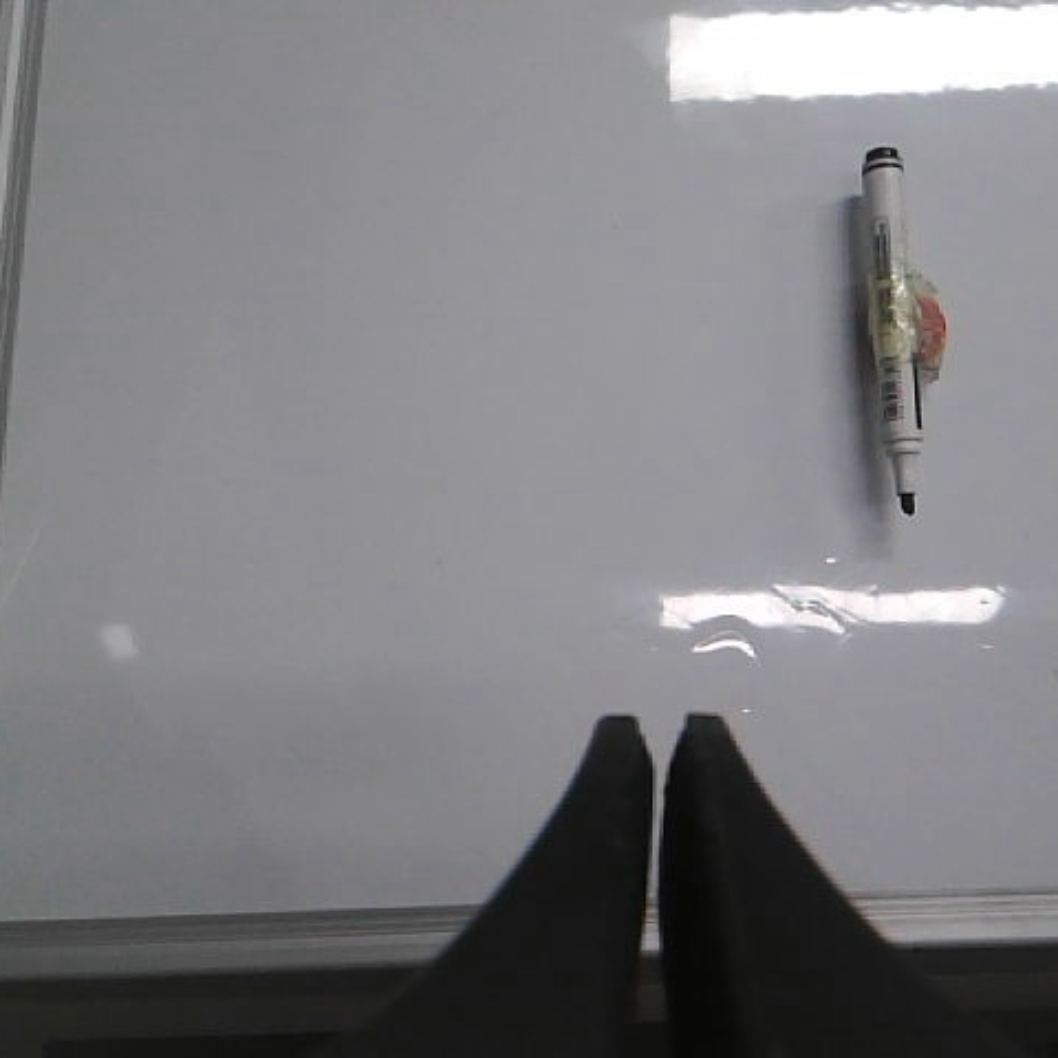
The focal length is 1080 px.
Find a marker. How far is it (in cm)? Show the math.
Location: (891, 292)
Endpoints: (885, 148), (902, 509)
Size in pixels = √((902 − 885)² + (509 − 148)²) = 361 px
True size ≈ 13.6 cm
Distance = focal length × true size ÷ size in pixels = 1080 × 13.6 ÷ 361 = 40.7 cm
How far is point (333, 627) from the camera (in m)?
0.39
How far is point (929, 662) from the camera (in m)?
0.40
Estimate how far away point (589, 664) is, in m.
0.39
